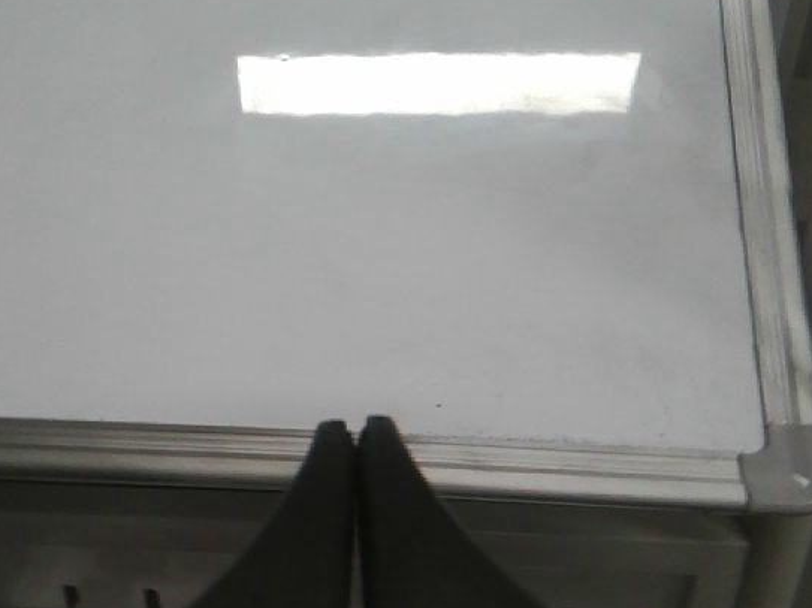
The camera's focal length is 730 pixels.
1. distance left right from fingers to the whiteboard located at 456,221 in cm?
4.1 right
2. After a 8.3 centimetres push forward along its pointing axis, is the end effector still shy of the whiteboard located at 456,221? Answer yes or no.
Yes
